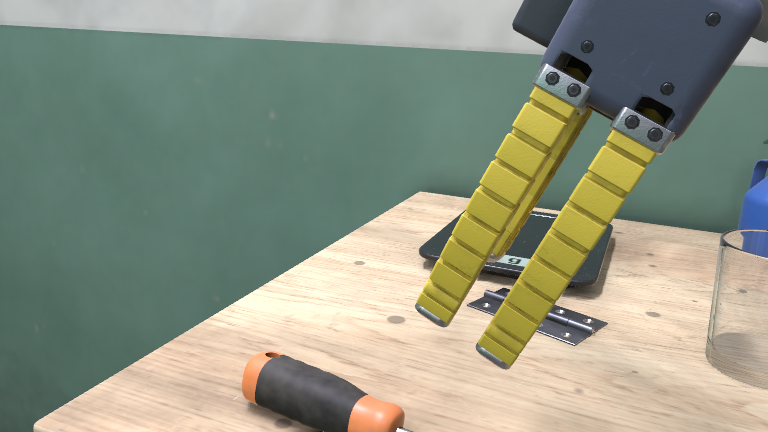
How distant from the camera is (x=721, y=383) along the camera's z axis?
45.0 centimetres

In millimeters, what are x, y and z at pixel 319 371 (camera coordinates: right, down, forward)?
(-38, 91, 386)

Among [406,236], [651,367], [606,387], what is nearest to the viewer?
[606,387]

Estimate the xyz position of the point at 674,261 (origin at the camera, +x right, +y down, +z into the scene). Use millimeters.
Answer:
(308, 48, 694)

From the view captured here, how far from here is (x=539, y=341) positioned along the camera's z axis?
49.9cm

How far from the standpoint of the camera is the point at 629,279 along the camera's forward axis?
63.7 cm

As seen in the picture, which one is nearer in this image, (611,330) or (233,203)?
(611,330)

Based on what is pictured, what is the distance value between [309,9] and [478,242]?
0.797 m

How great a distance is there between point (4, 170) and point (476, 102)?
3.174 feet

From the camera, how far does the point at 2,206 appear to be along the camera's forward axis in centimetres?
132.6

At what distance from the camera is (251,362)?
0.388 m

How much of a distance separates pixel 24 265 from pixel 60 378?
0.823 ft

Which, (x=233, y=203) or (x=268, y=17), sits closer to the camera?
(x=268, y=17)

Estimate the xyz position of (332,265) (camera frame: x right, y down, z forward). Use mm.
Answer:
(-50, 48, 639)

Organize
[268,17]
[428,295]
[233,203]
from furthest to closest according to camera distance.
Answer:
[233,203], [268,17], [428,295]

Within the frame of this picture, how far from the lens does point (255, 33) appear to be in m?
1.009

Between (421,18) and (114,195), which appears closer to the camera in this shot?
(421,18)

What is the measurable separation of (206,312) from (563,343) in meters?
0.824

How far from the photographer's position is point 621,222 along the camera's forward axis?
833mm

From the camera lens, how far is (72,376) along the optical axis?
1.367 metres

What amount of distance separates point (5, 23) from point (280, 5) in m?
0.589

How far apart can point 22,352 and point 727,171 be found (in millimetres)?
1390

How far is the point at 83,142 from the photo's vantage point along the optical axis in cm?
119.8
